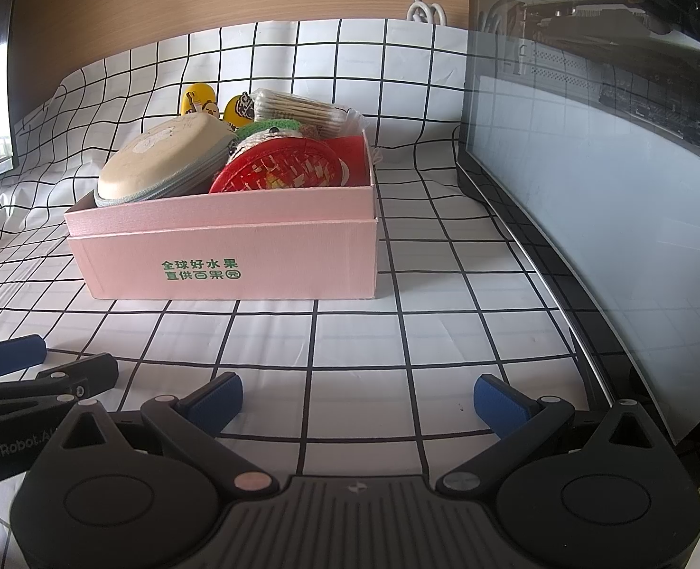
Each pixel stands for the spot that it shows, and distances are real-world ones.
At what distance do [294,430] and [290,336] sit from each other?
0.179 feet

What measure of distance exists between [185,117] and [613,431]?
0.267 metres

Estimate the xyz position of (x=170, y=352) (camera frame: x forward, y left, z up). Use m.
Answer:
(0.167, 0.095, -0.035)

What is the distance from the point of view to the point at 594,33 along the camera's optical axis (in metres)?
0.112

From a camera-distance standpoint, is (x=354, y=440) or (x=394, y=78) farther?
(x=394, y=78)

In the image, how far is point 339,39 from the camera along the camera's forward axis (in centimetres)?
29.2

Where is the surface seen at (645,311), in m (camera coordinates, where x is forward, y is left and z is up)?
(0.105, -0.119, -0.010)

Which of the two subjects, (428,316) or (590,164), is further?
(428,316)

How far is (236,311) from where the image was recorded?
0.631 ft

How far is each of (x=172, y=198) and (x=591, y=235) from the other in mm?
212

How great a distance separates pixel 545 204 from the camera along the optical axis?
0.635 ft

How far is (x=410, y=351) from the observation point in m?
0.171

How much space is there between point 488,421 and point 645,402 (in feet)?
0.217

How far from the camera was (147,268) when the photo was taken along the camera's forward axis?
18.3cm

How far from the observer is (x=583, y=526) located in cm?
3.7

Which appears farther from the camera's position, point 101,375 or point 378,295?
point 378,295

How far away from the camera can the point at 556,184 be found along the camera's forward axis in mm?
177

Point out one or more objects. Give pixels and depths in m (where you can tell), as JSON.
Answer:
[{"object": "pink box", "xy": [228, 258], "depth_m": 0.180}, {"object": "red round pouch", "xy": [281, 170], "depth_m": 0.165}, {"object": "round cream zip case", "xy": [162, 163], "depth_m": 0.167}, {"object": "glass-sided computer case", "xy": [613, 139]}]
